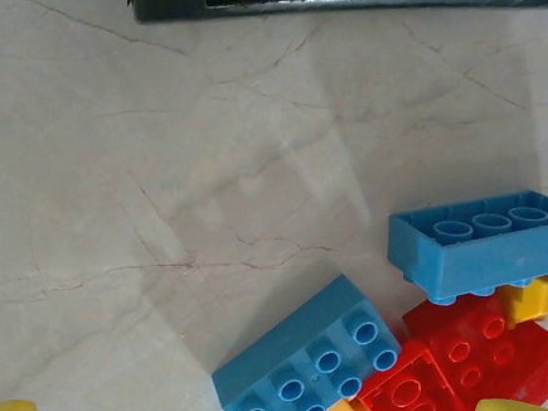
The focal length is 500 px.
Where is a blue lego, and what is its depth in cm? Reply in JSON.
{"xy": [277, 388], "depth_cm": 16.8}
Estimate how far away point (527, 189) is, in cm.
19.5
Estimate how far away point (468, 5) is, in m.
0.129
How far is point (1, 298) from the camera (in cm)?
15.4
